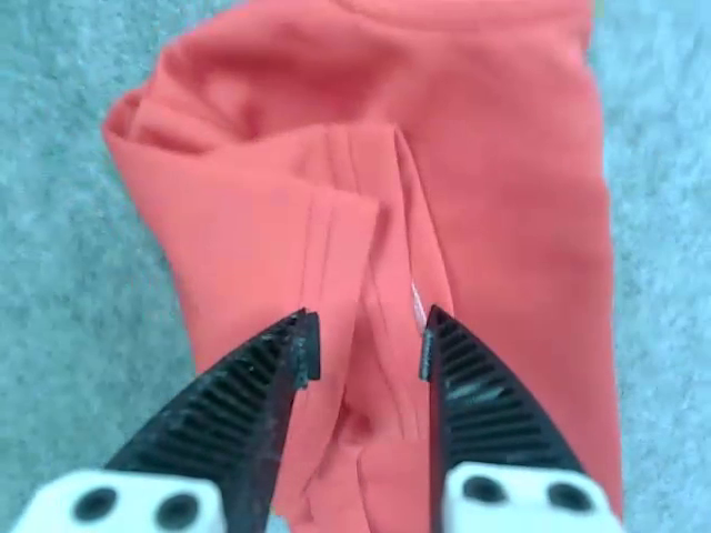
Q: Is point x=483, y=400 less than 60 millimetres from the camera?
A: no
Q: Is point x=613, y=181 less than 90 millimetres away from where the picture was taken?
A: no
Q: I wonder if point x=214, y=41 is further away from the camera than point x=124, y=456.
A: yes
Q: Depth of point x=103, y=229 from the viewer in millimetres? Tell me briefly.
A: About 167 millimetres from the camera.
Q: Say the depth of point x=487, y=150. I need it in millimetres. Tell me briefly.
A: Estimated at 148 millimetres.
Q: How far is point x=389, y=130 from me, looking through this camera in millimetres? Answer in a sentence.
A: I'd estimate 145 millimetres.
